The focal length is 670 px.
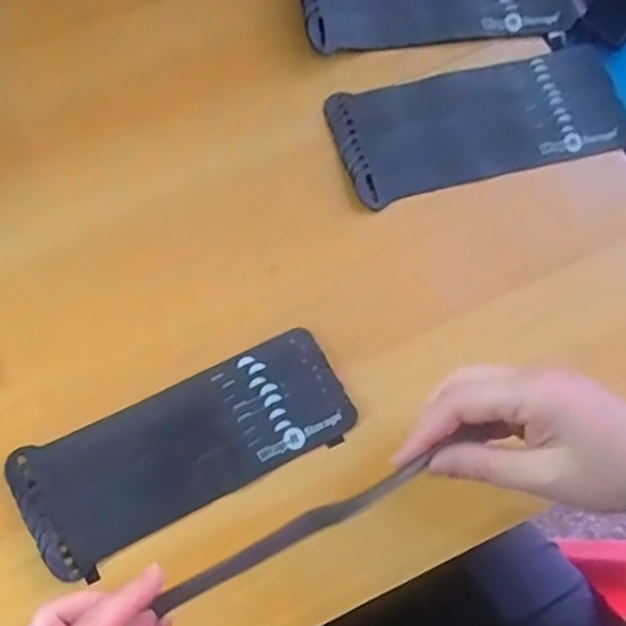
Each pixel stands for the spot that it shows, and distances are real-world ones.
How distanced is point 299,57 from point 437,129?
0.11 metres

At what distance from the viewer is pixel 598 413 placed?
31.8cm

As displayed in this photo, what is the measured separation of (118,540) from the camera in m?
0.36

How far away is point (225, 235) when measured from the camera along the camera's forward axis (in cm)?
44.5

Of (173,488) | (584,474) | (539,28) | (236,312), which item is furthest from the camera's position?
(539,28)

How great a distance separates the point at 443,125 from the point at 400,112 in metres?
0.03

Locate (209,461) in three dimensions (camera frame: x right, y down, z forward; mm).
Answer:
(-62, 88, 384)

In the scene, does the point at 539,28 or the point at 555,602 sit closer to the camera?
the point at 555,602

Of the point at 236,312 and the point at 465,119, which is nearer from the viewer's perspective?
the point at 236,312

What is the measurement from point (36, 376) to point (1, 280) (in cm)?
7.4

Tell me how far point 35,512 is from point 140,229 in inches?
7.59

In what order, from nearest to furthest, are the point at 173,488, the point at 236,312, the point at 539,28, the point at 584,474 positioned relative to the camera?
the point at 584,474 → the point at 173,488 → the point at 236,312 → the point at 539,28

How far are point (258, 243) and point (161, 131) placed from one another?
10.1cm

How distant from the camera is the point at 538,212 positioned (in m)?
0.49

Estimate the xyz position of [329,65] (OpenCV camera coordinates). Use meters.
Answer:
(0.008, -0.174, 0.507)

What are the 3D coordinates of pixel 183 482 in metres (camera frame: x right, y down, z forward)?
(-0.076, 0.100, 0.378)

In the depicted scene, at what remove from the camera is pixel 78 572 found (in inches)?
13.47

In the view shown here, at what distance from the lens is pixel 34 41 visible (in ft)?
1.61

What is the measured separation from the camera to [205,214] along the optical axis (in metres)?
0.45

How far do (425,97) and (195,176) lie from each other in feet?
0.55

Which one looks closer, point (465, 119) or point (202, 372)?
point (202, 372)

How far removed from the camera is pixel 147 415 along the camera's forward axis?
0.39 metres

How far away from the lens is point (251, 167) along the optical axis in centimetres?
46.1
